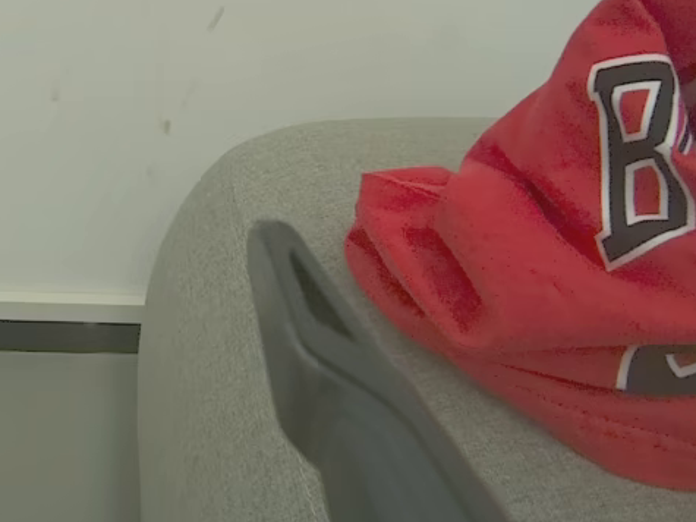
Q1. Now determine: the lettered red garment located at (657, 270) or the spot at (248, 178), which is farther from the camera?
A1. spot at (248, 178)

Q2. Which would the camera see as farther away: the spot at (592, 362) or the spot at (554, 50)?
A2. spot at (554, 50)

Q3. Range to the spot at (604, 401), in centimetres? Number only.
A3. 23.9

